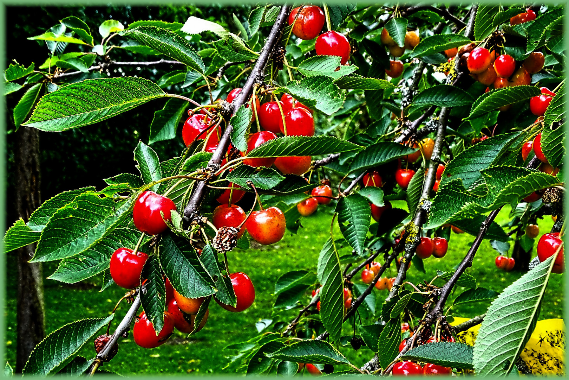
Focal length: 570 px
open gripper how much for the ripe red cherry seen at x=152, y=212? A rough figure will do.
-> 23 mm
For this image, determine the depth of the green leaf seen at x=92, y=105.
A) 143 mm
B) 545 mm
C) 224 mm
D) 349 mm
-> D
